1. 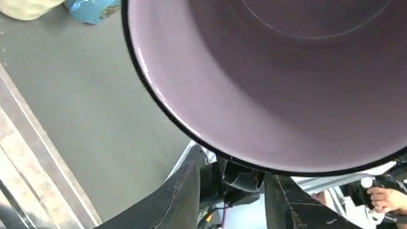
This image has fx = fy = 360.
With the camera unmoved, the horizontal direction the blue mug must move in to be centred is right.
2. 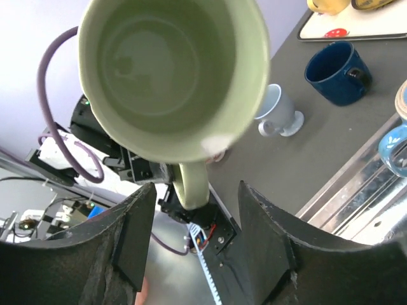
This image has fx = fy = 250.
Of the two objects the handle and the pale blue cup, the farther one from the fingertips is the pale blue cup.
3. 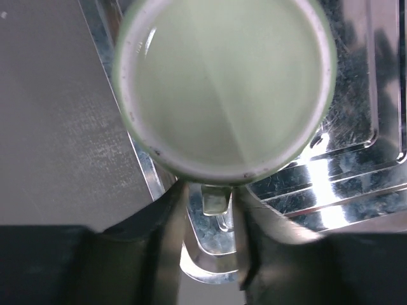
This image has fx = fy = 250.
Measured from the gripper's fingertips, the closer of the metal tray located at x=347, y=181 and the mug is the mug.
